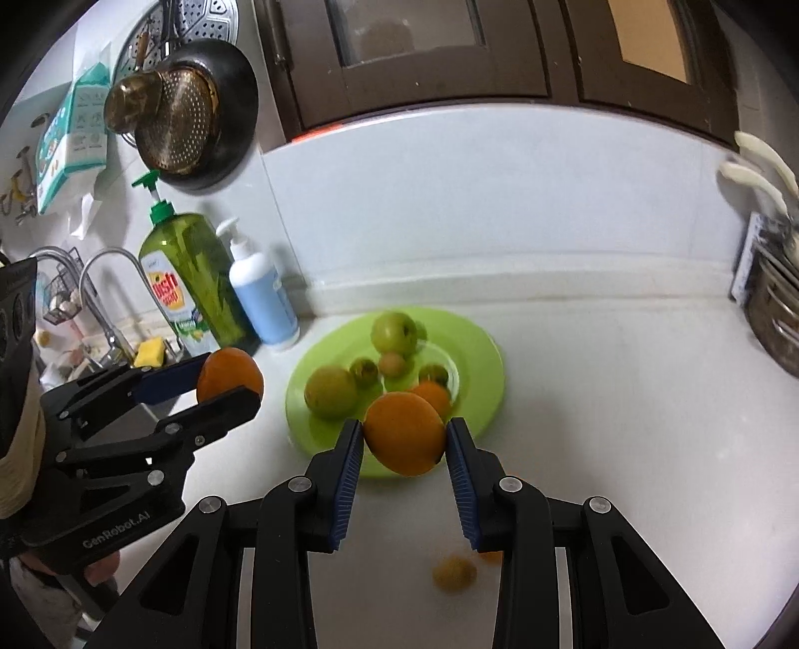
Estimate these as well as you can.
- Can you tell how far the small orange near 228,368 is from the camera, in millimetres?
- 137 millimetres
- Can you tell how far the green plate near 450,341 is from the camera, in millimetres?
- 332 millimetres
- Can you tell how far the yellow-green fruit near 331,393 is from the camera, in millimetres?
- 263 millimetres
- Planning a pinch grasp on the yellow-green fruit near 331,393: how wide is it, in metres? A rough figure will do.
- 0.05 metres
